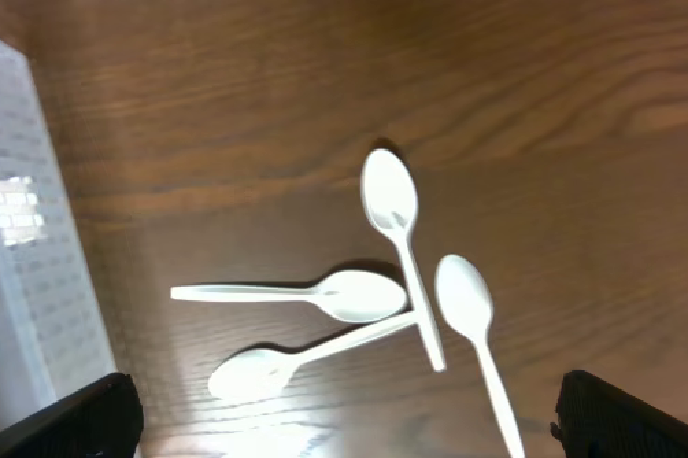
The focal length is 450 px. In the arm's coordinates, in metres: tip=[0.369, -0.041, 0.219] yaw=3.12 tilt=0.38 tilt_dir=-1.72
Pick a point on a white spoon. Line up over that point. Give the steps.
White spoon: at (358, 295)
Going straight down, the gripper lands at: (325, 275)
Error right in the image ~ 0.024 m
Error up in the image ~ -0.014 m
Image right, in the arm's axes = (cos(yaw), sin(yaw)) = (cos(3.12), sin(3.12)) = (-1.000, 0.022)
Image up, in the arm's axes = (-sin(yaw), cos(yaw)) = (-0.022, -1.000)
Move = error right * image right + error up * image up = 0.024 * (-1.000, 0.022) + (-0.014) * (-0.022, -1.000) = (-0.024, 0.015) m
New position = tip + move = (0.369, -0.041) + (-0.024, 0.015) = (0.345, -0.026) m
Distance to move = sqrt((-0.024)**2 + 0.015**2) = 0.028 m
Lined up before the move (within 0.02 m)? 0.028 >= 0.02, so no
